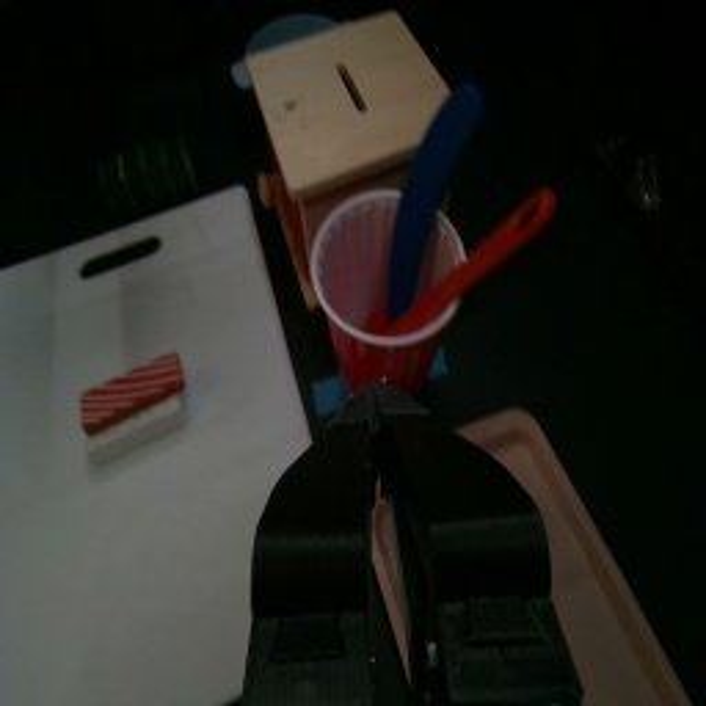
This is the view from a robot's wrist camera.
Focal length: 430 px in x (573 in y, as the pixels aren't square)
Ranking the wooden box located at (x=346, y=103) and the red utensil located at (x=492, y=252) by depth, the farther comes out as the wooden box.
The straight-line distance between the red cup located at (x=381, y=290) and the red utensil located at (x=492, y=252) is 12.3 cm.
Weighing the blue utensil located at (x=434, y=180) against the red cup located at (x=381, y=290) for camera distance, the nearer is the blue utensil.
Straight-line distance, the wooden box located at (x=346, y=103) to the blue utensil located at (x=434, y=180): 12.5 cm.
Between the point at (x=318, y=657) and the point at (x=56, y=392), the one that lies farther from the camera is the point at (x=56, y=392).
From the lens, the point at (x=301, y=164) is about 32.8 cm away.
